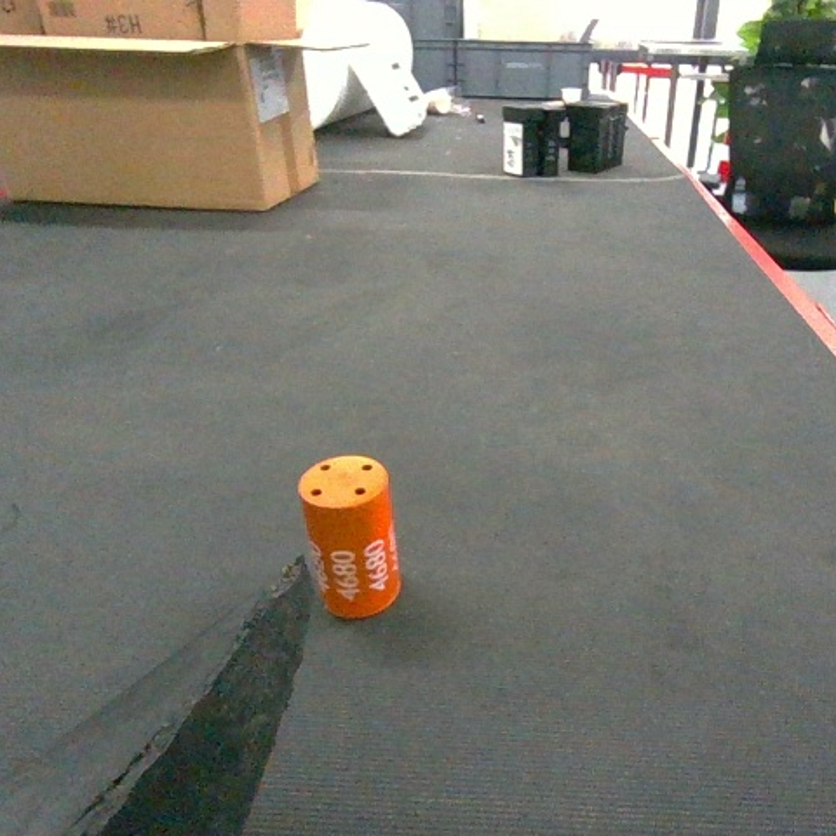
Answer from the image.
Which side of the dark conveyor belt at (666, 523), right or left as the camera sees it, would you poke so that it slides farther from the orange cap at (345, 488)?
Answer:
left
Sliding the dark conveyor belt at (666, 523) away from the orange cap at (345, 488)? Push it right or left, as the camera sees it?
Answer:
right
